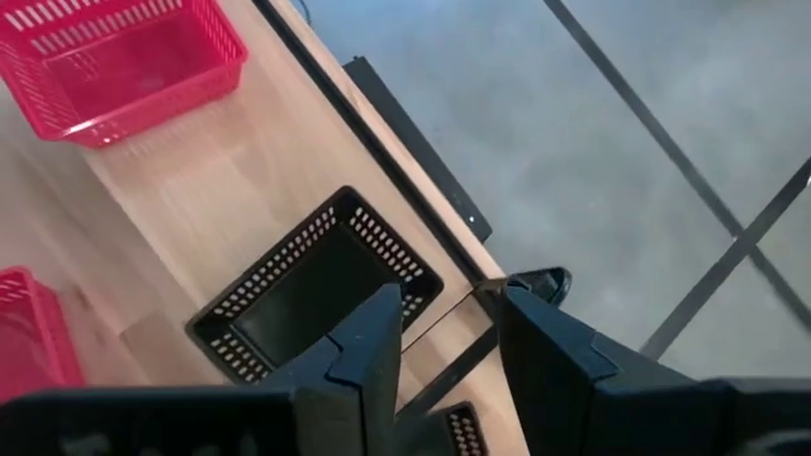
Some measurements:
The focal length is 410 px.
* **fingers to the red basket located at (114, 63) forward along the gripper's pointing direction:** 286mm.
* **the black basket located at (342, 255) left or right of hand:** Left.
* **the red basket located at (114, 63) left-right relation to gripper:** Left.
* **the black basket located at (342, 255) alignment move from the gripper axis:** Left: 73mm, then down: 96mm.
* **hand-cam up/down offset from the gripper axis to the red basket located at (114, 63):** Up: 66mm.
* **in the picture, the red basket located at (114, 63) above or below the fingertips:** Above.
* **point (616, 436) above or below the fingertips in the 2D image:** Below.
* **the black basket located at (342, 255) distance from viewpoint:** 369mm.
